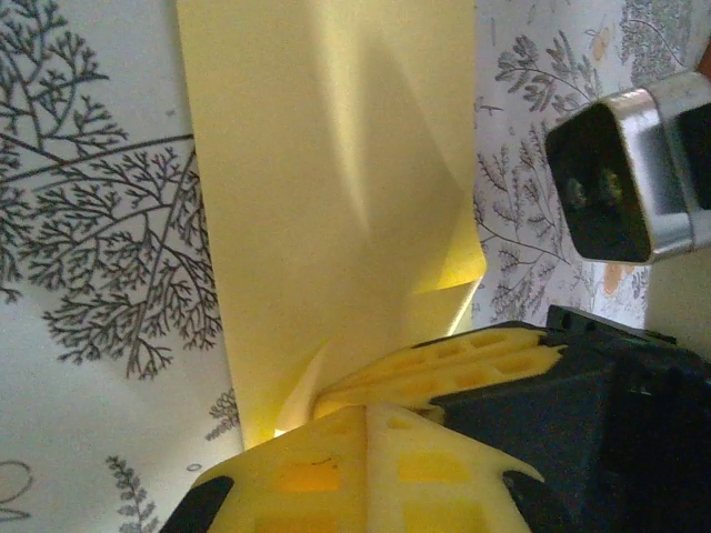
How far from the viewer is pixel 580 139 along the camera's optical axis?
11.5 centimetres

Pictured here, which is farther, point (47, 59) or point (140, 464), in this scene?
point (140, 464)

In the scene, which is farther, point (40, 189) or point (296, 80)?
point (296, 80)

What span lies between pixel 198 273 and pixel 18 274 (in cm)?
2.9

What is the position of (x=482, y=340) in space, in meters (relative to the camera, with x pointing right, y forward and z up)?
(0.036, 0.126, -0.021)

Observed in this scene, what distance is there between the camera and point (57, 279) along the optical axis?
0.233 feet

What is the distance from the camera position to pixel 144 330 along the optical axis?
0.270ft

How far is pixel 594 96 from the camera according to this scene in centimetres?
21.6

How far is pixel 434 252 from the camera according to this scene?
14.3 centimetres

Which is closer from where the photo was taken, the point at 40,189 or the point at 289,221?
the point at 40,189

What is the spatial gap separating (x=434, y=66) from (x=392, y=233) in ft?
0.17

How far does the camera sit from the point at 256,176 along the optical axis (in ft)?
0.31

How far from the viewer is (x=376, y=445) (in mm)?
71

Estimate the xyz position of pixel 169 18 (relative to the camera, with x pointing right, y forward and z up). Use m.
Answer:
(-0.034, 0.076, 0.044)

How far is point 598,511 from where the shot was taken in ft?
0.30

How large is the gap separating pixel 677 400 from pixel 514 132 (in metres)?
0.11

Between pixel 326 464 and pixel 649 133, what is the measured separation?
97 mm
